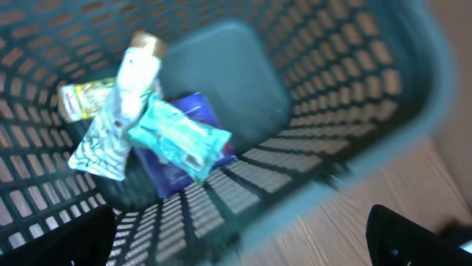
Question: Relative to the hand, does the teal packet at (181, 137) fall on the left or right?
Answer: For the teal packet at (181, 137), it's left.

Question: How far is the blue packet at (187, 166) from the end effector fingertips?
Answer: 24.9 centimetres.

Question: Distance from the jaw tips to the silver pouch at (118, 111) along the approach axis?
Answer: Roughly 23.3 centimetres ahead of the tips.

Question: how far do the fingers have to go forward to get to the teal packet at (181, 137)
Answer: Around 22.8 centimetres forward.

Question: The gripper needs to line up with the silver pouch at (118, 111); what side-to-side move does that take?
Answer: Around 16.1 centimetres to the left.

